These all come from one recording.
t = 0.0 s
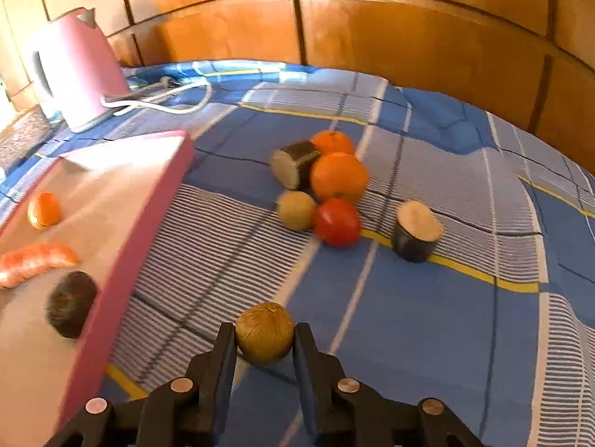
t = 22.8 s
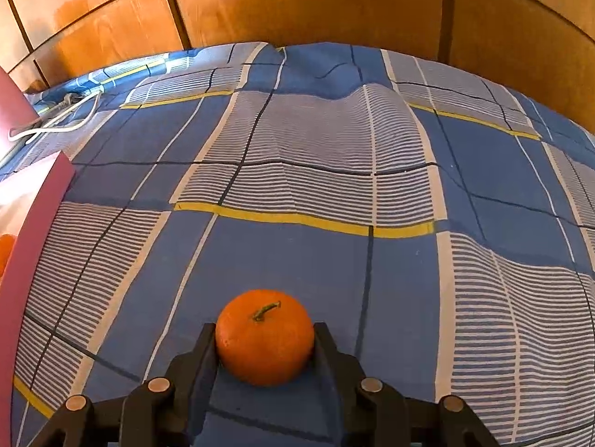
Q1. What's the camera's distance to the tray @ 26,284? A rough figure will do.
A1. 16 centimetres

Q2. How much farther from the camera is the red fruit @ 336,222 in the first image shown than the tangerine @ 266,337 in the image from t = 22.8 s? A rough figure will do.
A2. 7 centimetres

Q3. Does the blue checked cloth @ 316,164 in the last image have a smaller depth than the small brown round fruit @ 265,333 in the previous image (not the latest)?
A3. no

